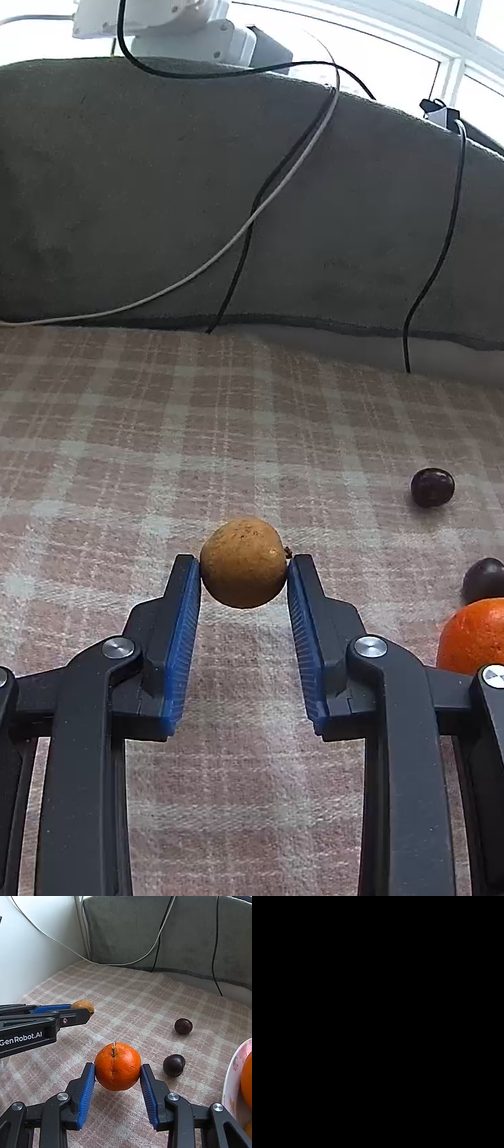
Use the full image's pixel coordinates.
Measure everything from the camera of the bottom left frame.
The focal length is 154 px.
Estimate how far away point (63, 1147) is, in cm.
4.6
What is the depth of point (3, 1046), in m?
0.078
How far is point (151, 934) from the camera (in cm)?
27.8
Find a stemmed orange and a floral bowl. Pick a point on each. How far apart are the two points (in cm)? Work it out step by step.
Stemmed orange: at (117, 1069), depth ~ 11.2 cm
Floral bowl: at (237, 1055), depth ~ 11.8 cm
Offset across the image ~ 12.2 cm
Depth offset = 11.8 - 11.2 = 0.6 cm
Total distance = sqrt(offset across the image**2 + depth offset**2) = sqrt(12.2**2 + 0.6**2) = 12.2 cm
